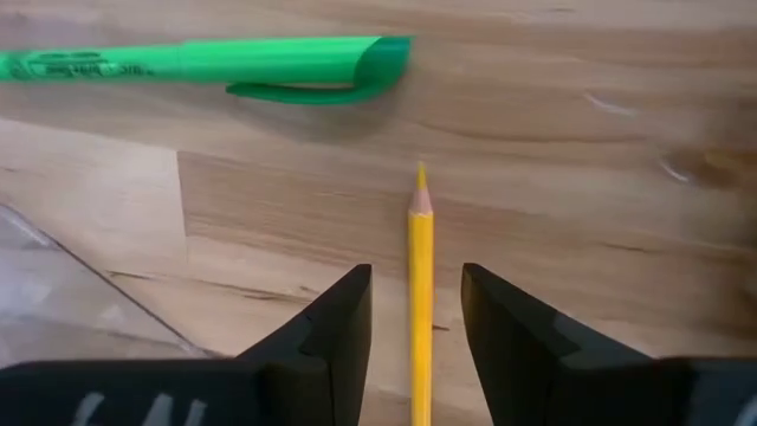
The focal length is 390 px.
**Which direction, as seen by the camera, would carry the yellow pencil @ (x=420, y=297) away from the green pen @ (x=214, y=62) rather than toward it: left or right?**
Right.

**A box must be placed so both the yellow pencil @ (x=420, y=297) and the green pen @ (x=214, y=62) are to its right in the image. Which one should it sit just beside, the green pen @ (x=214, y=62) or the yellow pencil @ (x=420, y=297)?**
The green pen.

